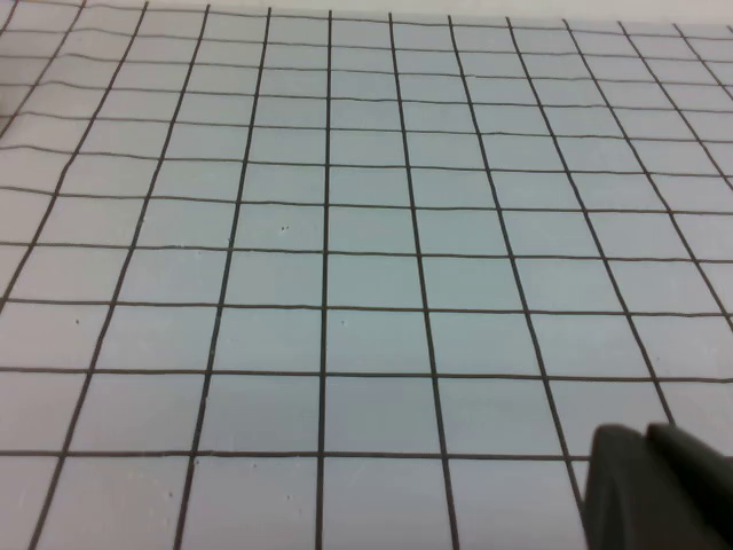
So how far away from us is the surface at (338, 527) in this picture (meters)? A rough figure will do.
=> 0.26 meters.
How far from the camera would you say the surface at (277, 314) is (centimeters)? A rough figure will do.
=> Roughly 34 centimeters from the viewpoint.
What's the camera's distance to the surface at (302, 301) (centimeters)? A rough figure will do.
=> Estimated at 34 centimeters.
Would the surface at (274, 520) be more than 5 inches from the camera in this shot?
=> Yes.
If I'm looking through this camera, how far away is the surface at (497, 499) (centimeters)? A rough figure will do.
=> It's roughly 28 centimeters from the lens.
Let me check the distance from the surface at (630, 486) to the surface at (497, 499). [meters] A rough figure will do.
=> Roughly 0.19 meters.
